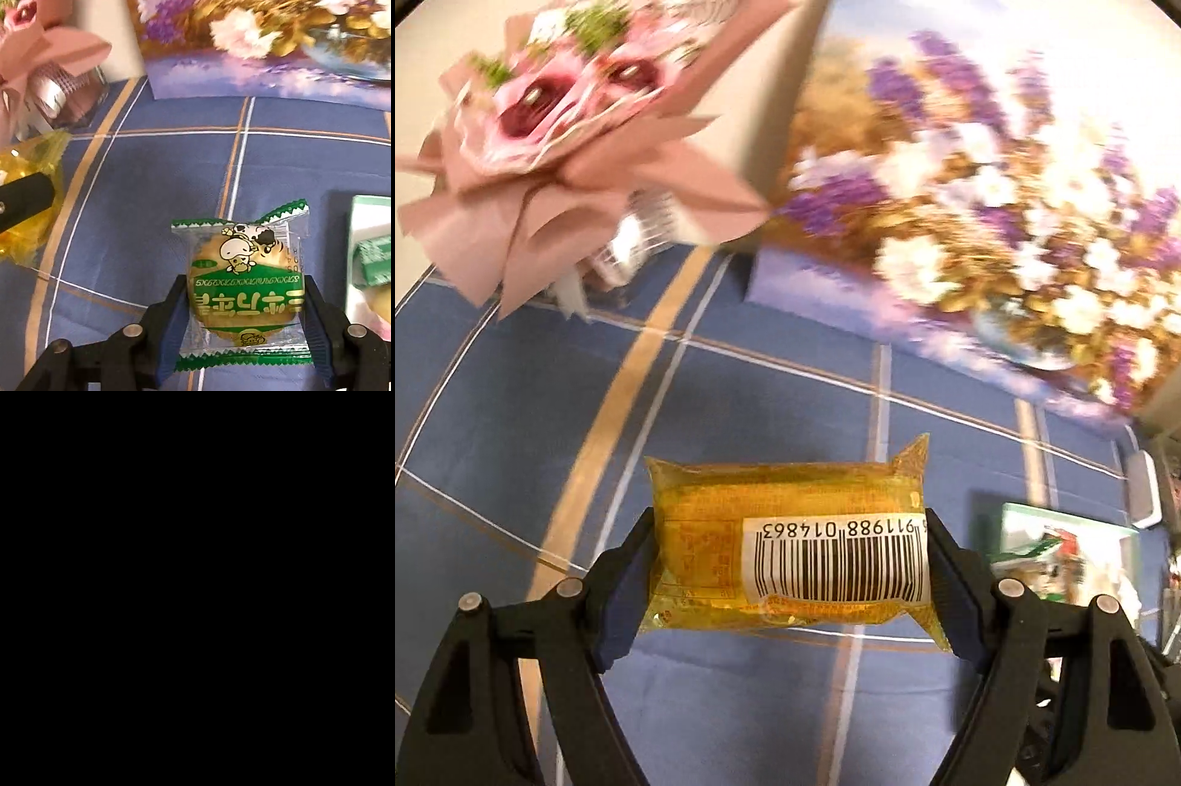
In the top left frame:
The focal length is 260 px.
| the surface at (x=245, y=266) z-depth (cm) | 9.8 |
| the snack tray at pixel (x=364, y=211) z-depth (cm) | 21.6 |
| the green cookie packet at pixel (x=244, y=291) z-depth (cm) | 9.5 |
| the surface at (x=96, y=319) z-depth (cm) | 24.9 |
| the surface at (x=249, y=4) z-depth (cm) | 24.8 |
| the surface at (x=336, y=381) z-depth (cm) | 5.2 |
